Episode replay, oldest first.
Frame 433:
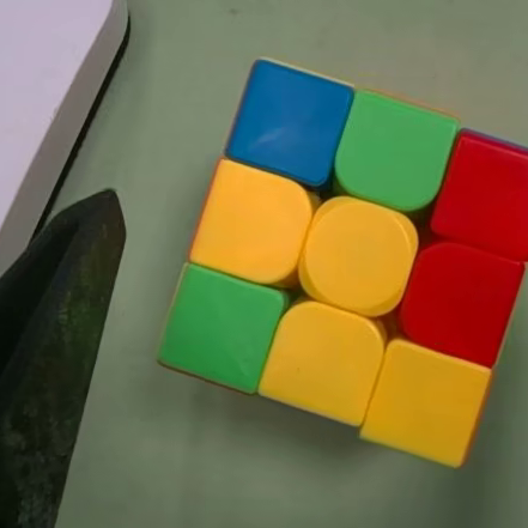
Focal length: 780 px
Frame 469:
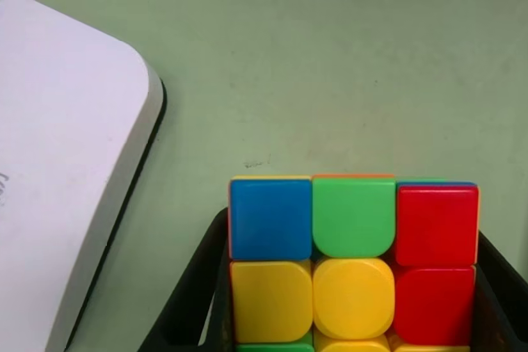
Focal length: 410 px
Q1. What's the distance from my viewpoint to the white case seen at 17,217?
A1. Roughly 0.131 m.

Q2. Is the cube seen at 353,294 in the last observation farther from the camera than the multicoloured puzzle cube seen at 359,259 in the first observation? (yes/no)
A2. No.

